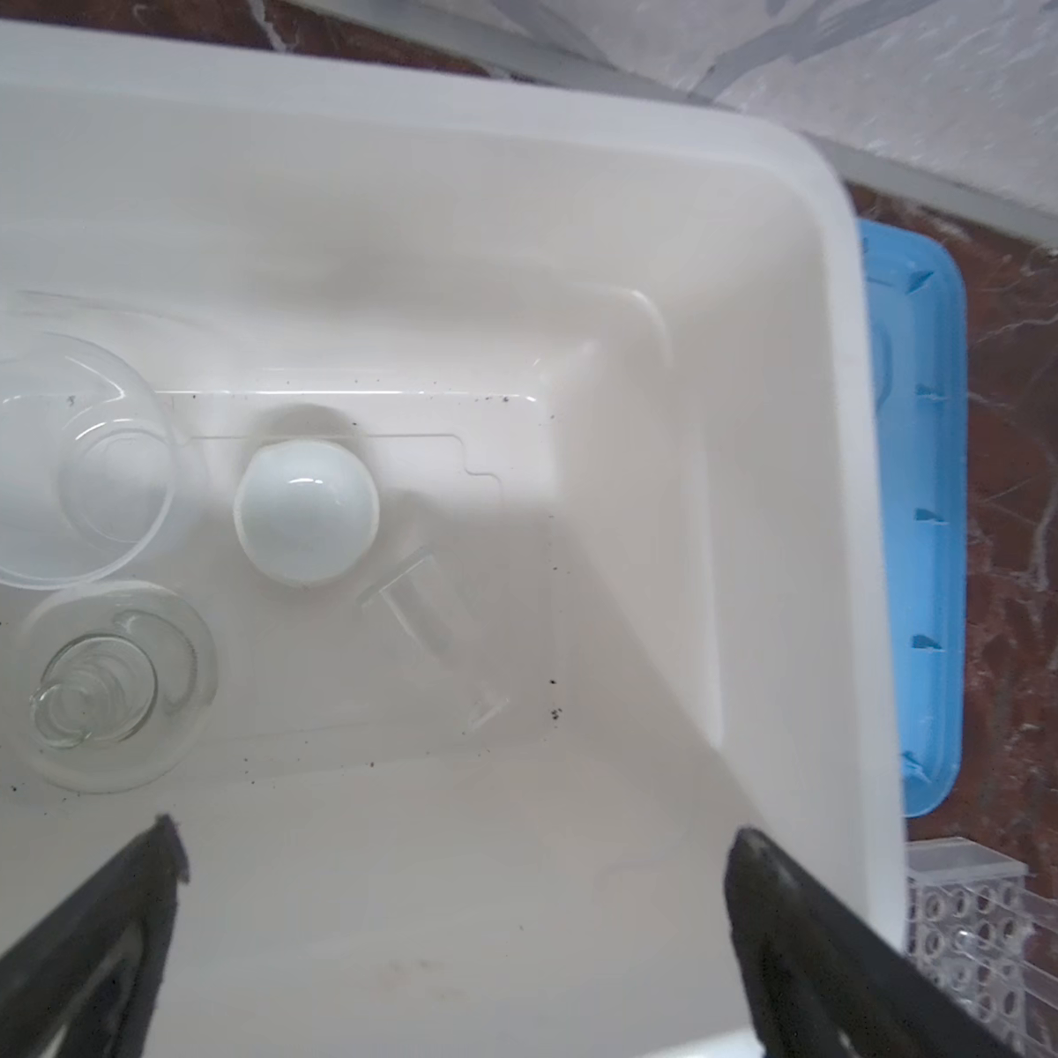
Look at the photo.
Is the white domed dish at pixel column 308, row 513 less or more of a hazard to an arm working on the left side of the view than to one on the right?
more
If the gripper is at the image centre, which way, right or left, must it move in the image to get away from the white domed dish at pixel column 308, row 513?
right
